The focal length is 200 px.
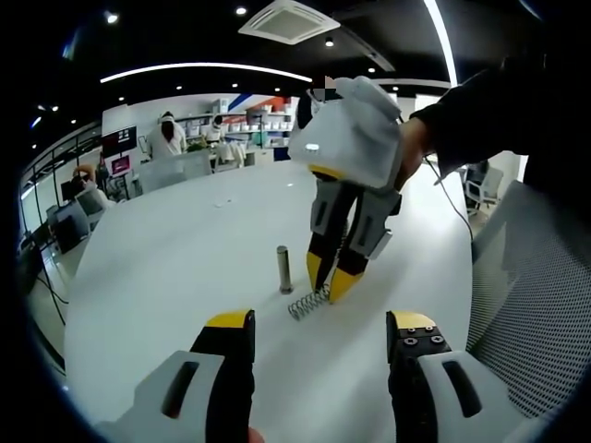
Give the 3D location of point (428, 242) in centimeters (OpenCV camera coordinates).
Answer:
(22.7, 2.9, 32.6)

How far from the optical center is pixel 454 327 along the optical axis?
0.506ft

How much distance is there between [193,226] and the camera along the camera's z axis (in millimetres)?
380

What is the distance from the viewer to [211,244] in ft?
1.036

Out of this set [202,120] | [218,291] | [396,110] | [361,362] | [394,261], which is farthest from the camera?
[202,120]

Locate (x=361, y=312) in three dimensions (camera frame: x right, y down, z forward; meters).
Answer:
(0.054, 0.092, 0.192)

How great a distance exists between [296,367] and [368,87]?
8.43 inches

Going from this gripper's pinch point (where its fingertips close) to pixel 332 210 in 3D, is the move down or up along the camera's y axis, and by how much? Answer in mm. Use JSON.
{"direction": "up", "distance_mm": 74}

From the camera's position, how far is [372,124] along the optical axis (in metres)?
0.103

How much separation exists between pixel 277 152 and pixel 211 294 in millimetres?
3506

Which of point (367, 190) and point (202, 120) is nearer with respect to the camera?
point (367, 190)

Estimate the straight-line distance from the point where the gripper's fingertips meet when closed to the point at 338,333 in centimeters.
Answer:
7.3

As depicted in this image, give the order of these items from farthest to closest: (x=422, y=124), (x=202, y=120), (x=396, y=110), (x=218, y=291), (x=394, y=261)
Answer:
1. (x=202, y=120)
2. (x=394, y=261)
3. (x=218, y=291)
4. (x=422, y=124)
5. (x=396, y=110)

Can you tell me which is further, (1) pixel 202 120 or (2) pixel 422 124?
(1) pixel 202 120

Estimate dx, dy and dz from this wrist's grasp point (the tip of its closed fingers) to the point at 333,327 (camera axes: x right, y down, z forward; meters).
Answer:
(0.019, 0.041, 0.060)

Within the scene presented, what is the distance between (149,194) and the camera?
0.723 metres

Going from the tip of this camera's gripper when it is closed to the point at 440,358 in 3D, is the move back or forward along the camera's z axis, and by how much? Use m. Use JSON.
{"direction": "back", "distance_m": 0.066}

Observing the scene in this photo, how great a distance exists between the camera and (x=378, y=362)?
134 mm

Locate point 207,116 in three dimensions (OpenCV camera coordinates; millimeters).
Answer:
(-2119, -2251, 3085)

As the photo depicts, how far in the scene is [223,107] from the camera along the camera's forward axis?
3200 millimetres

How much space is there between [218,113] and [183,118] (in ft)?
2.505

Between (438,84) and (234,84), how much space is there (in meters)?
4.405

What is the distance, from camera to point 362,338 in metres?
0.162

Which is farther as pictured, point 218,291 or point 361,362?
point 218,291

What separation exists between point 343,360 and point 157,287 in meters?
0.248

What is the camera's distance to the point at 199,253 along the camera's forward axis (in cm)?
28.8

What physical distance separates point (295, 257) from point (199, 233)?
0.214 metres
